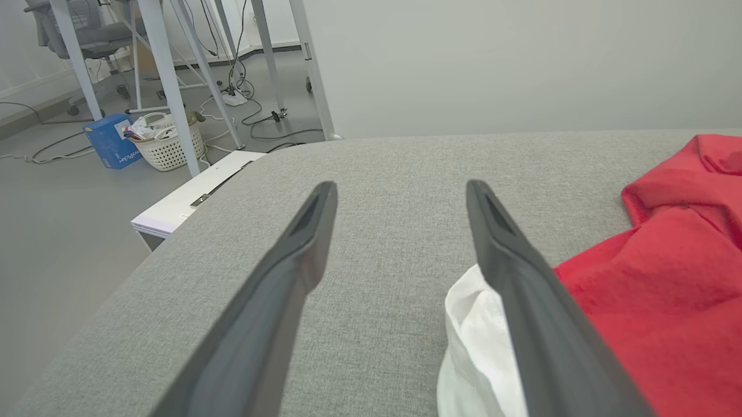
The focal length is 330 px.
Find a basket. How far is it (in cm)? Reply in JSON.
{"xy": [164, 156], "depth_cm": 125.1}
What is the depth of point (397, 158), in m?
0.40
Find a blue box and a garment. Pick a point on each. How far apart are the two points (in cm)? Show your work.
Blue box: at (113, 146), depth ≈ 133.0 cm
Garment: at (692, 289), depth ≈ 18.1 cm
Difference in the image plane ≈ 133.9 cm
Depth difference = 133.0 − 18.1 = 114.9 cm
Total distance = √(difference in the image plane² + depth difference²) = √(133.9² + 114.9²) = 176.4 cm
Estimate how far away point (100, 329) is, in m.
0.26
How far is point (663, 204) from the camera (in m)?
0.24
